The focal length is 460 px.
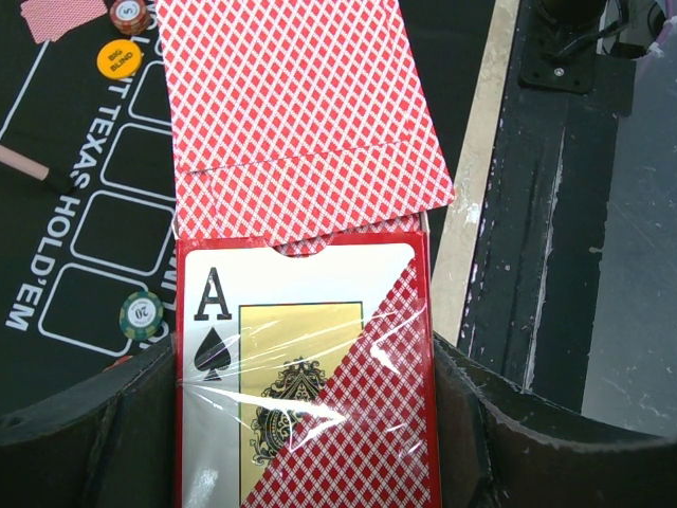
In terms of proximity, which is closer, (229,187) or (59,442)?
(59,442)

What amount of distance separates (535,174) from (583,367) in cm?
18.4

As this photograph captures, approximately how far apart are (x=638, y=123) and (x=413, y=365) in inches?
18.42

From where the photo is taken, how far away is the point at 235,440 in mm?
103

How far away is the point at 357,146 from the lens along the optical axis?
121 mm

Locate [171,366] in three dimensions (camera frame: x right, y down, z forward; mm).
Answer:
(-41, 28, 110)

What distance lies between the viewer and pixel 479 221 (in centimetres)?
43.7

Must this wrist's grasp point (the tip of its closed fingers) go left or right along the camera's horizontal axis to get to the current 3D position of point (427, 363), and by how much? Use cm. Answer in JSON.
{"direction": "right", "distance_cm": 3.1}

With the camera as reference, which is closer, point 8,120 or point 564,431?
point 564,431

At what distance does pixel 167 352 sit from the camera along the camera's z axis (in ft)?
0.368

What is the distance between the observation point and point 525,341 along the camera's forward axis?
1.318 feet

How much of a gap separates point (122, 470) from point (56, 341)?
0.404m

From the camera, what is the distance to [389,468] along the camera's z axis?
0.338ft

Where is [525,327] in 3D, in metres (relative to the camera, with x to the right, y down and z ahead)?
(0.166, 0.065, 0.405)

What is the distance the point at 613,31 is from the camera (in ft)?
1.510

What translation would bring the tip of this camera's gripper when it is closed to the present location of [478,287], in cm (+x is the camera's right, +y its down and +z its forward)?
(13.8, 0.5, 27.0)

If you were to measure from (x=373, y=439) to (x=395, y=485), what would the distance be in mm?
11

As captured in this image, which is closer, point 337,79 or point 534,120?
point 337,79

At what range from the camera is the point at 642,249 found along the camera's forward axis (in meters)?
0.418

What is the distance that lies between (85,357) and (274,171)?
385 mm

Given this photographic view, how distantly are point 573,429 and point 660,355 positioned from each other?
1.340 feet

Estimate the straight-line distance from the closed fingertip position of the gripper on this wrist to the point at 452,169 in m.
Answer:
0.344

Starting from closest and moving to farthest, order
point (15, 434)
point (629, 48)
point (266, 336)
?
point (15, 434), point (266, 336), point (629, 48)

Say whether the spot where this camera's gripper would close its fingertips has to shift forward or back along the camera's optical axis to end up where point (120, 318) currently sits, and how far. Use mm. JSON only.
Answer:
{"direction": "forward", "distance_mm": 272}

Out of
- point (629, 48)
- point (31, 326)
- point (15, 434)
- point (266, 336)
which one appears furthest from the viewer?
point (629, 48)

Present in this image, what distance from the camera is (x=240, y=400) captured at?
0.105 m

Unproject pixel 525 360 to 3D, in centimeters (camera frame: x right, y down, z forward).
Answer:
(16.3, 9.3, 39.7)
